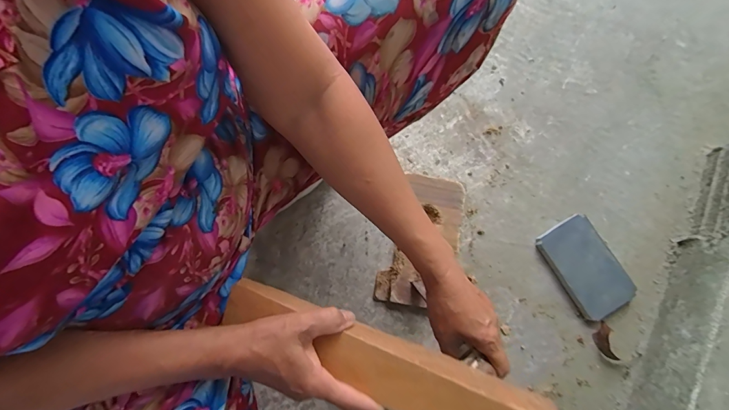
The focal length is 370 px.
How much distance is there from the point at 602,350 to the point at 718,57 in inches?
22.97

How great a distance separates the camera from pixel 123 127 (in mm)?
209

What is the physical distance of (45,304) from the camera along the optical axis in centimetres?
20.4

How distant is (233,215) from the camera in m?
0.326

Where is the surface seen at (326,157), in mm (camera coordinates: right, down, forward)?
(-34, -43, 334)

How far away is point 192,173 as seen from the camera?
0.296 metres

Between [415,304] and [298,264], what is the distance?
0.203 m

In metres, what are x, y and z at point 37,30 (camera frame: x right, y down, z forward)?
(-0.147, -0.079, 0.165)

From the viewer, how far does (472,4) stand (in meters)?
0.306

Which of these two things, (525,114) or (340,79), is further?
(525,114)

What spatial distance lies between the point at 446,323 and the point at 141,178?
30.0cm

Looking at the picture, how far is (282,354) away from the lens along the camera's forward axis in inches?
12.34

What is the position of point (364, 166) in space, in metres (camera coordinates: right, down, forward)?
(0.000, -0.035, 0.335)

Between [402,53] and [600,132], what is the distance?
0.526 m

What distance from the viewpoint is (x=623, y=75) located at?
2.263 ft

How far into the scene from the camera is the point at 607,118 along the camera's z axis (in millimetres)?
675

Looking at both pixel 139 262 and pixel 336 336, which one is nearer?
pixel 139 262

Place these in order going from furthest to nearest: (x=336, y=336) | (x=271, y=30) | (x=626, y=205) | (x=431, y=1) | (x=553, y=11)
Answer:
1. (x=553, y=11)
2. (x=626, y=205)
3. (x=336, y=336)
4. (x=431, y=1)
5. (x=271, y=30)

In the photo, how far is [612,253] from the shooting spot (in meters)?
0.599

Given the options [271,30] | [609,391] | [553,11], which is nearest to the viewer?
[271,30]

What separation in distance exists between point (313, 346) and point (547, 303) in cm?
43.6

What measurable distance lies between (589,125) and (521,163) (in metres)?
0.152

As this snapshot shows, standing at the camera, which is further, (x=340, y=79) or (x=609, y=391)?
(x=609, y=391)
